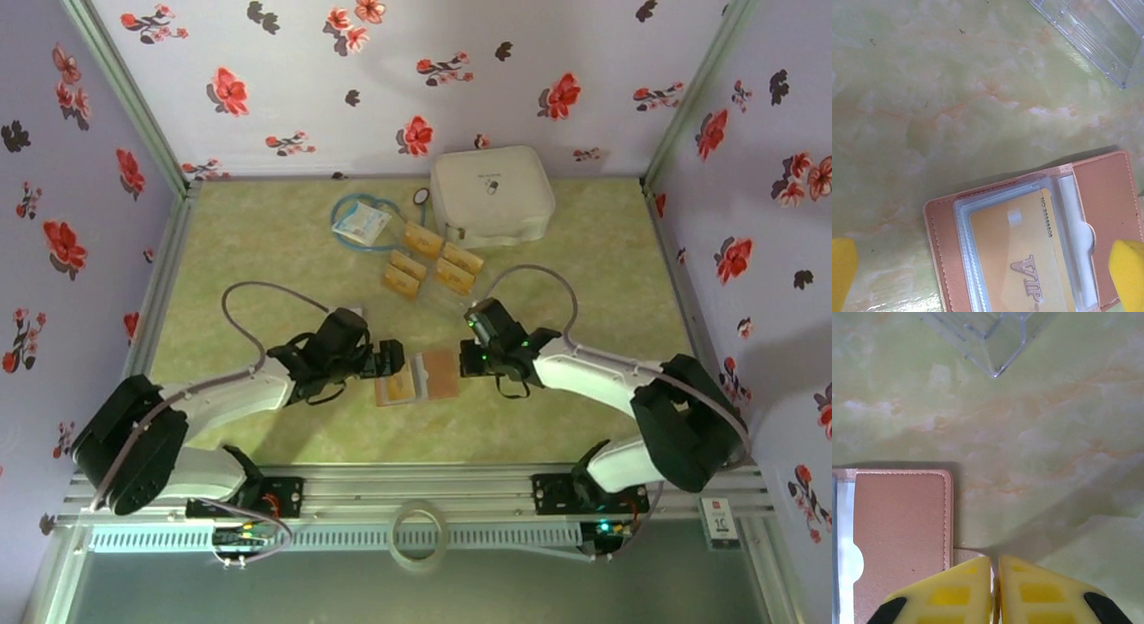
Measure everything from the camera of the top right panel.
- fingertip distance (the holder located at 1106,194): 0.133m
